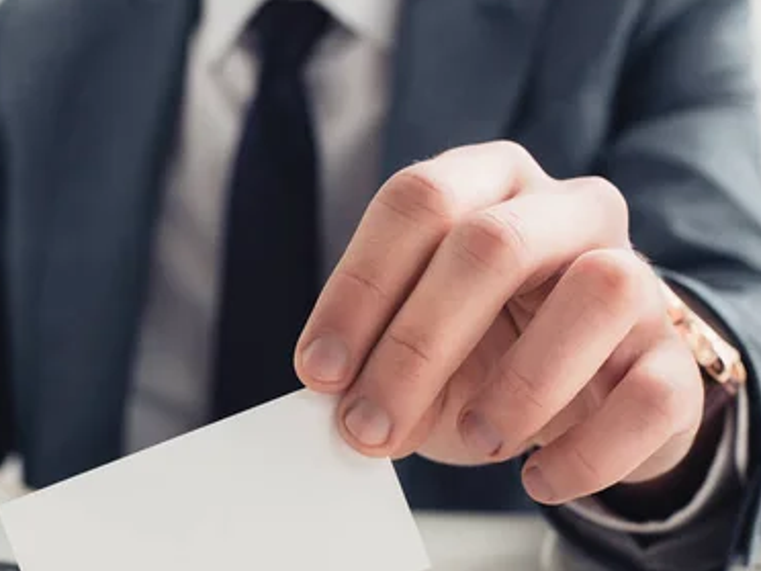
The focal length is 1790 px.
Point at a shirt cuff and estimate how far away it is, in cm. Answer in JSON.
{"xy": [704, 496], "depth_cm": 58.4}
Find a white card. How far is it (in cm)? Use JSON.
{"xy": [209, 547], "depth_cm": 45.2}
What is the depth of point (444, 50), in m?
0.857
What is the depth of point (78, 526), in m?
0.444
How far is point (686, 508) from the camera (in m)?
0.584
